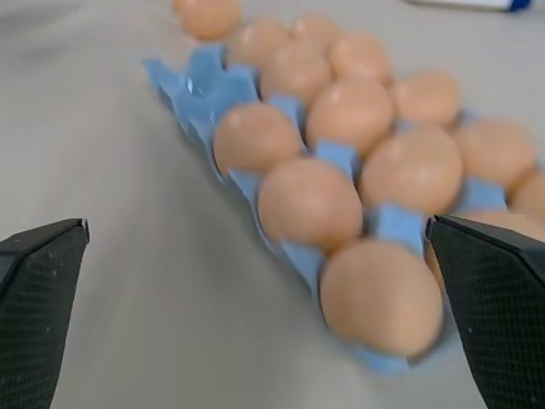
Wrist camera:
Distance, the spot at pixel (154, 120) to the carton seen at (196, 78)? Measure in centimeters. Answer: Approx. 3.8 cm
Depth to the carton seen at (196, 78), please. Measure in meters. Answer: Approx. 0.315 m
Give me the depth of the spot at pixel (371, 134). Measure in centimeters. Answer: Approx. 25.0 cm
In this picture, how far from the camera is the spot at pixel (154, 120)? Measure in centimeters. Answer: Approx. 31.0 cm
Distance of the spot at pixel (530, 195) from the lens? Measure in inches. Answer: Approx. 8.9 in
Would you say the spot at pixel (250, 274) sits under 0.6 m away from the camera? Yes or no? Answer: Yes
